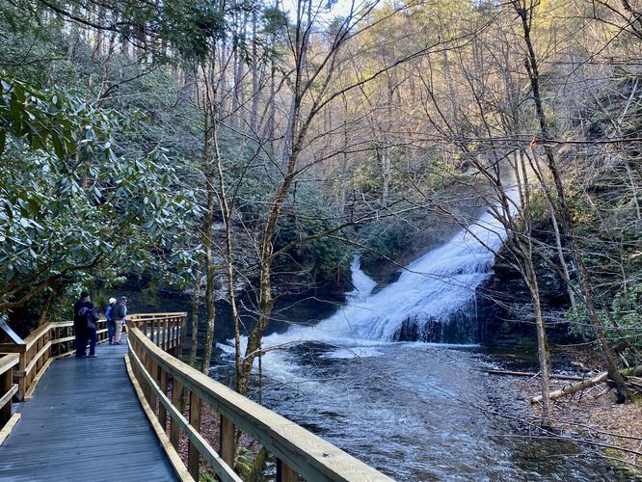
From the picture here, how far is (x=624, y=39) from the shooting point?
683 centimetres

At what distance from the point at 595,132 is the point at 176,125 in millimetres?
12107

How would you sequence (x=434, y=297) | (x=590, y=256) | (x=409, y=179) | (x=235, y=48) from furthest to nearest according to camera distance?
(x=434, y=297) → (x=590, y=256) → (x=409, y=179) → (x=235, y=48)

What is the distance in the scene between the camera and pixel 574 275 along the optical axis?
17.3 meters

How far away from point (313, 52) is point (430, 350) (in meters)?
12.4

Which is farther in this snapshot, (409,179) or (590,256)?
(590,256)

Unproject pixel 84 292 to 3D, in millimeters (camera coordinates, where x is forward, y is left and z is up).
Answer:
(14125, 6837, -1490)

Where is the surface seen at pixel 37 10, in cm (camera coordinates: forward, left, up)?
(686, 398, 324)

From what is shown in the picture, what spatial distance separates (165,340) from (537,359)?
12.0 metres

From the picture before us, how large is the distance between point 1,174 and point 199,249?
3.11m

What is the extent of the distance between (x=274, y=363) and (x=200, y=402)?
40.7 feet

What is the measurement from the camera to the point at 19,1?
595 cm

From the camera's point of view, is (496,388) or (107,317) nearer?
(496,388)

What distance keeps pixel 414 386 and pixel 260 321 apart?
699cm

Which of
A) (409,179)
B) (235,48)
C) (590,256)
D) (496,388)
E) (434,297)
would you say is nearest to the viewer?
(235,48)

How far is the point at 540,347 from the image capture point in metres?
9.02

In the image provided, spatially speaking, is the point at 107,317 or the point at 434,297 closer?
the point at 107,317

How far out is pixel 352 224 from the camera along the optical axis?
18.8 ft

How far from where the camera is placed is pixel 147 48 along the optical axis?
5.88 meters

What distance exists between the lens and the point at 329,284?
88.2 feet

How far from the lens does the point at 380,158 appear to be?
8055 millimetres

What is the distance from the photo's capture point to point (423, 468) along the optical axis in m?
7.47

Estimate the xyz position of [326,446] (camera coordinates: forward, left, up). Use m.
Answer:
(1.63, -0.02, -0.68)
